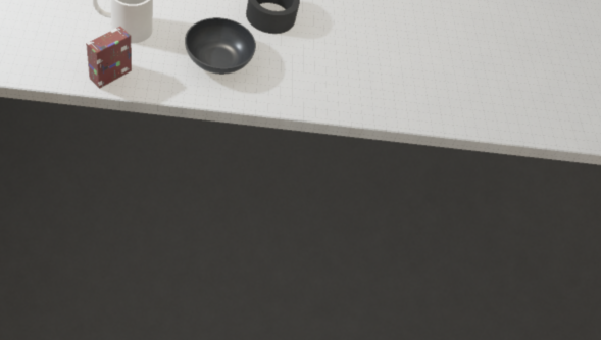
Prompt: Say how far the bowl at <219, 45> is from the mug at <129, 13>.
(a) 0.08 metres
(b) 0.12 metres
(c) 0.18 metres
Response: (c)

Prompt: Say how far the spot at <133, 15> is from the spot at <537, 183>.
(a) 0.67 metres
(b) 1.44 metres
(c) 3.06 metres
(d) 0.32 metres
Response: (b)

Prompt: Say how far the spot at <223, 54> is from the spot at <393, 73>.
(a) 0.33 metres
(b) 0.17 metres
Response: (a)

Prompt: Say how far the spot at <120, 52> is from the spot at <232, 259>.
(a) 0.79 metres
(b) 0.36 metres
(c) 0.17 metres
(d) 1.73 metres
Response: (a)

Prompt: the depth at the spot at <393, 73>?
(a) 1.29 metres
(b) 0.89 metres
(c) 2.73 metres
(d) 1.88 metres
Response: (a)

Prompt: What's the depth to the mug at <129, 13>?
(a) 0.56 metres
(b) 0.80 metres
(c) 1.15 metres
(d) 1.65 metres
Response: (c)

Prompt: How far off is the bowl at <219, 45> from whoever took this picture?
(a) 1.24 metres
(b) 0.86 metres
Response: (a)

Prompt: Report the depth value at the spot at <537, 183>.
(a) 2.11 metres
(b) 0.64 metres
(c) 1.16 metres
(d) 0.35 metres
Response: (a)

